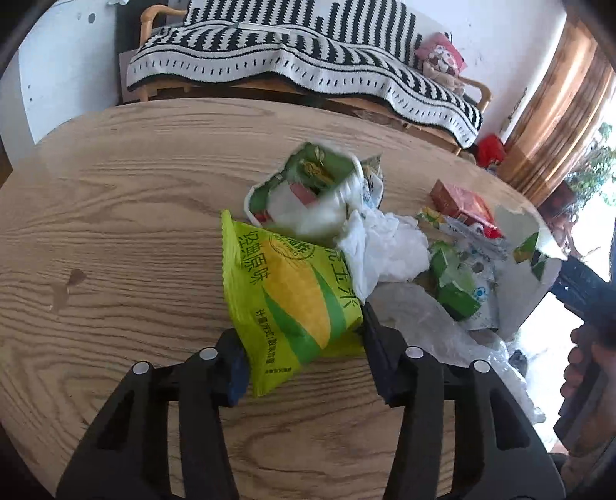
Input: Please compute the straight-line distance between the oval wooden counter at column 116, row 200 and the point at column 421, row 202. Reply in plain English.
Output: It comes to 29.6 centimeters.
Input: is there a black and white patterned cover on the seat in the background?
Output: Yes, a black and white patterned cover is draped over the seat at the back.
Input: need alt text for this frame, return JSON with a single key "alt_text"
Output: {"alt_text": "Black gripper fingers around a bright packet on a wood-grain table, with other wrappers and crumpled plastic nearby"}
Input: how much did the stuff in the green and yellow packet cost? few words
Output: Can't tell from the photo.
